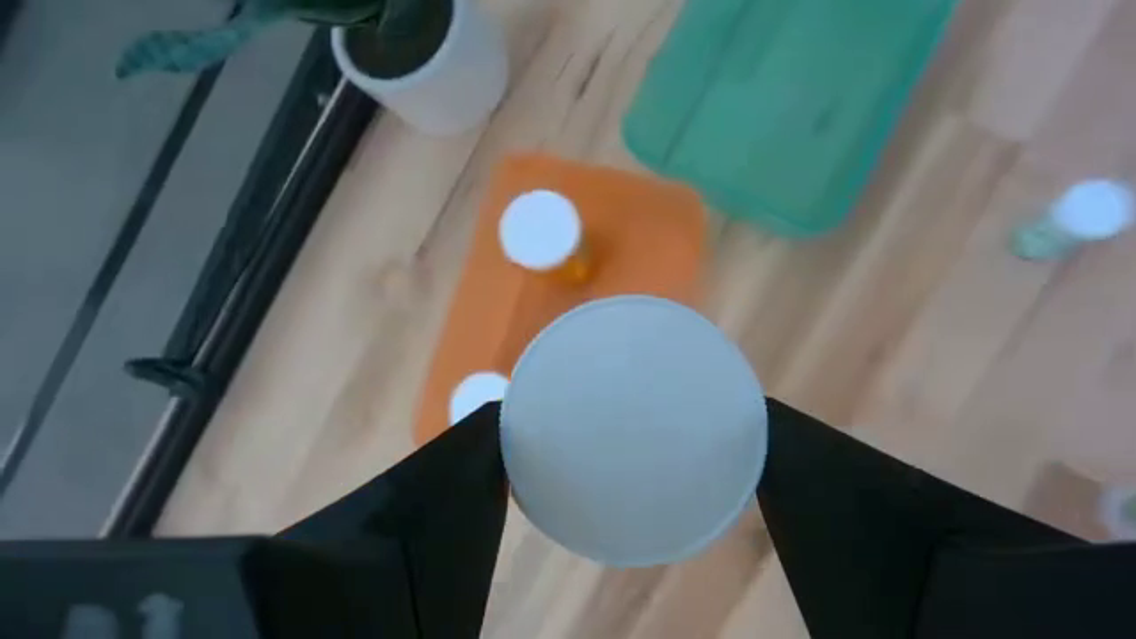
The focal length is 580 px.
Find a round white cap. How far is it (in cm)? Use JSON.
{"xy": [632, 409], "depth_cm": 9.4}
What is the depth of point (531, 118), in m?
0.410
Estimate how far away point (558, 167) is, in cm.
40.0
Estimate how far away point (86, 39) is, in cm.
176.4
